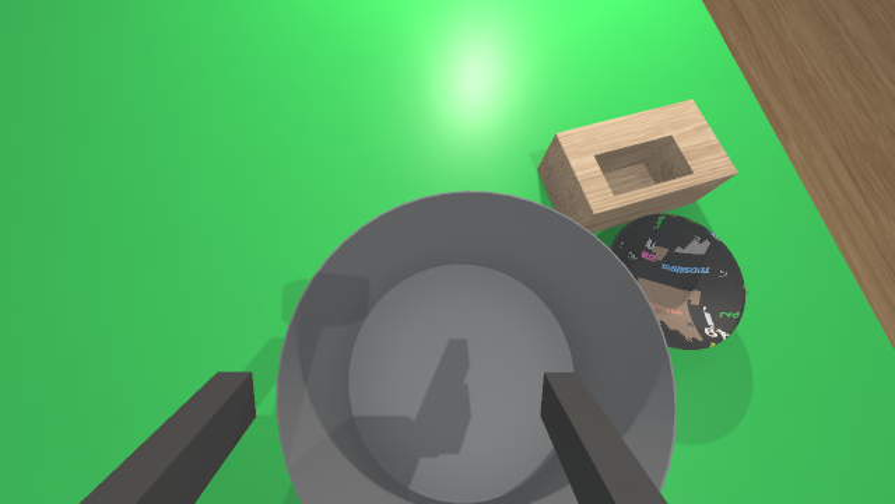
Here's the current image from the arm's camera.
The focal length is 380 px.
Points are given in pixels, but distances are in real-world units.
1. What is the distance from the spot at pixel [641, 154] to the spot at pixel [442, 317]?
20.6 centimetres.
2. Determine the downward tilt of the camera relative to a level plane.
71 deg.
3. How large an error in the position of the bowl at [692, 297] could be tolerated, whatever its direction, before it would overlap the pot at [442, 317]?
2.6 centimetres.
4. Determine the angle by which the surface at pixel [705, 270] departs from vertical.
43 deg.
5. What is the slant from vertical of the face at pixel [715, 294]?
43 deg.
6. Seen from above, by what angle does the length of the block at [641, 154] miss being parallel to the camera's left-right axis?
18 deg.
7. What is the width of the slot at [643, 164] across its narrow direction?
3.5 centimetres.
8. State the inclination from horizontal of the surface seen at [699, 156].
0 deg.
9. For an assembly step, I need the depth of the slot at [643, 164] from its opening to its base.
3.9 centimetres.
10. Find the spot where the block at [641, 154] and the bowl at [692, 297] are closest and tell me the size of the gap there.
0.6 centimetres.
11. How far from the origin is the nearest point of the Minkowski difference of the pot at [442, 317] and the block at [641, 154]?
4.5 centimetres.
